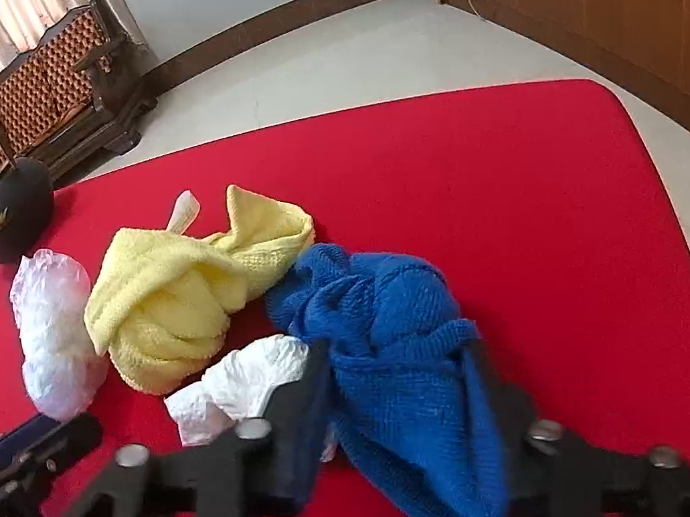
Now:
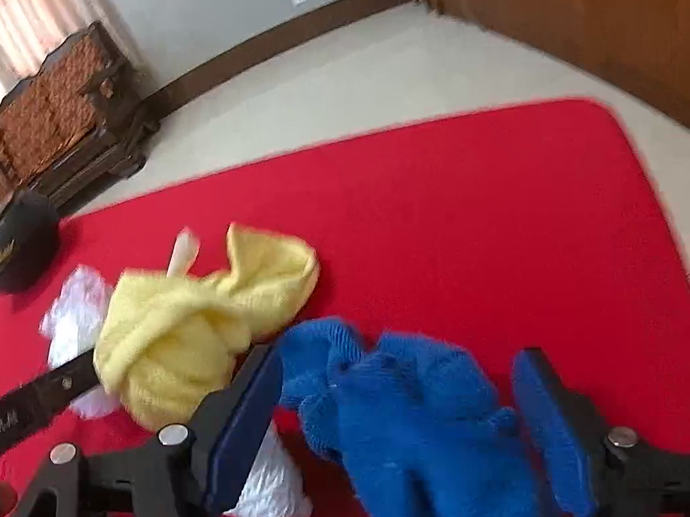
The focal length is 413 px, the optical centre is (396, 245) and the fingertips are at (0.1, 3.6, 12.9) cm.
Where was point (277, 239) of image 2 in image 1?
[275, 202]
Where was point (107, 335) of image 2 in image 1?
[99, 290]
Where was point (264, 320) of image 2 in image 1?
[261, 278]
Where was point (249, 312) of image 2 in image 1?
[247, 270]
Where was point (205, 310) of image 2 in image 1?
[202, 265]
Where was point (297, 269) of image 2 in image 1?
[295, 229]
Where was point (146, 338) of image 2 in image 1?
[140, 292]
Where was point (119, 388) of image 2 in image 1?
[109, 345]
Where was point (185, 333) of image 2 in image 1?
[180, 289]
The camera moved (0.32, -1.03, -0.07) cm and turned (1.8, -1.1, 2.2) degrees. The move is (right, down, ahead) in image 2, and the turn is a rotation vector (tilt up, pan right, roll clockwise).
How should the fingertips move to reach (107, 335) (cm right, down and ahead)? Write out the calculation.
Match in image 1: (99, 290)
Lens distortion: too large to triangulate
Depth by eye ≈ 13.8 cm
Right of the camera ≈ -12.0 cm
Down from the camera ≈ 3.8 cm
Offset = (right, down, depth) - fingertips = (-12.0, 3.8, 13.8) - (0.1, 3.6, 12.9) = (-12.1, 0.2, 0.9) cm
If I closed now, would that point be between the fingertips? no
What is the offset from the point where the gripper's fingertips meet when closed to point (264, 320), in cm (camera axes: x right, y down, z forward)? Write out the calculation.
Match in image 1: (261, 278)
Lens distortion: too large to triangulate
Depth by eye ≈ 16.9 cm
Right of the camera ≈ -5.6 cm
Down from the camera ≈ 3.2 cm
Offset = (right, down, depth) - fingertips = (-5.6, 3.2, 16.9) - (0.1, 3.6, 12.9) = (-5.7, -0.4, 4.0) cm
If I closed now, would that point be between the fingertips? no
